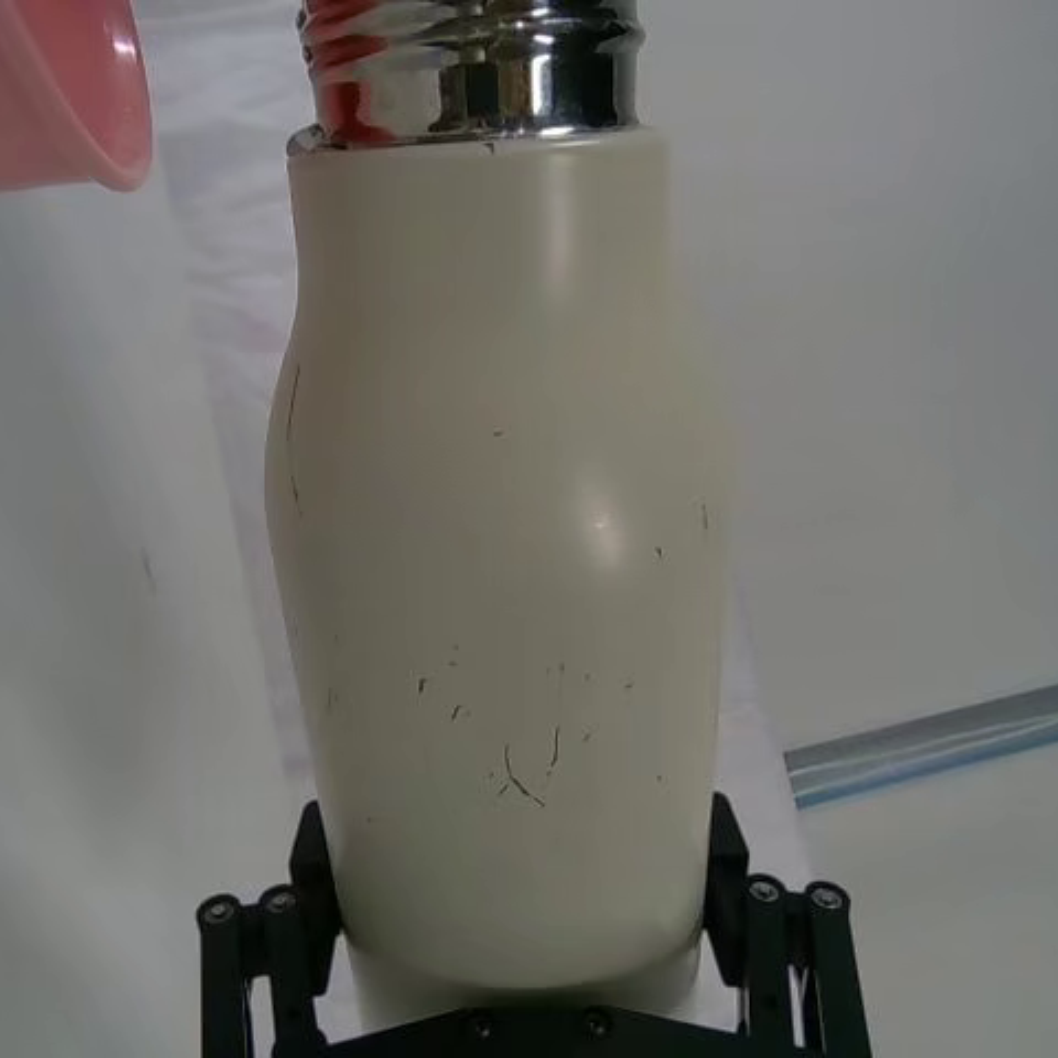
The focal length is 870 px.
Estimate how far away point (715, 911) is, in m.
0.152
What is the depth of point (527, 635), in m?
0.119
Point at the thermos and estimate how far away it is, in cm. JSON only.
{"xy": [510, 554], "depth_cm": 11.4}
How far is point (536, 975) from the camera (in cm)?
14.2
